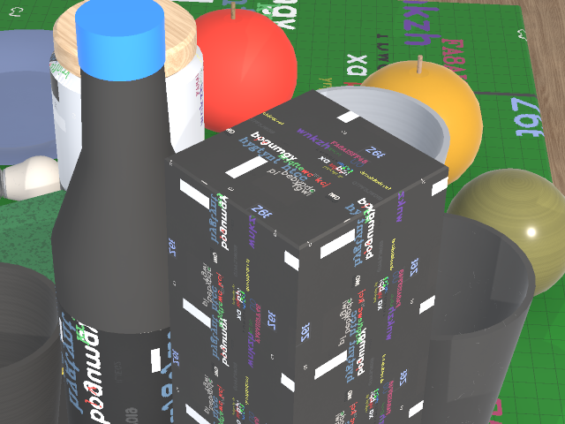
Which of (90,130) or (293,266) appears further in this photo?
(90,130)

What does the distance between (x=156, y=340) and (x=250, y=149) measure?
3.75 inches

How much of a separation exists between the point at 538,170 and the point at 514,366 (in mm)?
171

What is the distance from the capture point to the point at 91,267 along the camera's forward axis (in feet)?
1.66

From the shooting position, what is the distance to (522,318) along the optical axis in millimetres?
568

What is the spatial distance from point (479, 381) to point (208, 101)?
0.945 ft

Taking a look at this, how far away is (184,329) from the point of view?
0.50 meters

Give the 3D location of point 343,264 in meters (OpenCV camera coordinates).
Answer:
(0.019, 0.017, 0.445)

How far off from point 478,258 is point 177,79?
0.569 ft

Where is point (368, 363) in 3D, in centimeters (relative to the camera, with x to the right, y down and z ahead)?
(3.0, 5.2, 48.4)

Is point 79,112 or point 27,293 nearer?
point 27,293

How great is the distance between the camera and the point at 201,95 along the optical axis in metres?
0.71

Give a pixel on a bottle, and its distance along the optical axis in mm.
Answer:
(116, 223), 498 mm

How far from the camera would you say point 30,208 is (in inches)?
27.72

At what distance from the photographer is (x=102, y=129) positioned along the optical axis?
0.48 metres

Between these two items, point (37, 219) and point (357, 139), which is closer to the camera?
point (357, 139)

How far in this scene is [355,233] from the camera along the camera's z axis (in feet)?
1.45

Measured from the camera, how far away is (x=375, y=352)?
0.48 metres
